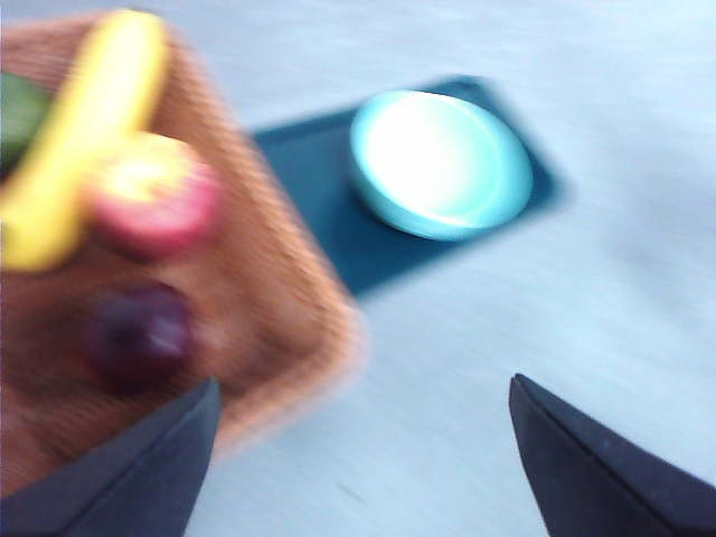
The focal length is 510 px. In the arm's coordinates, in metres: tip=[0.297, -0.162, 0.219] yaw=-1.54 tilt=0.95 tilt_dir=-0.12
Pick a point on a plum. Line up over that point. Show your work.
Plum: pixel (139, 333)
Spot straight below the gripper: (295, 510)
Gap right in the image: about -0.085 m
Gap up in the image: about 0.062 m
Image right, in the arm's axes = (cos(yaw), sin(yaw)) = (cos(-1.54), sin(-1.54)) = (0.031, -1.000)
Image up, in the arm's axes = (-sin(yaw), cos(yaw)) = (1.000, 0.031)
Move = gap right * image right + gap up * image up = -0.085 * (0.031, -1.000) + 0.062 * (1.000, 0.031) = (0.059, 0.087) m
Target = tip + move = (0.297, -0.162) + (0.059, 0.087) = (0.356, -0.075) m
Distance to move = sqrt(0.059^2 + 0.087^2) = 0.105 m
Lined up before the move (within 0.02 m)? 0.105 >= 0.02, so no
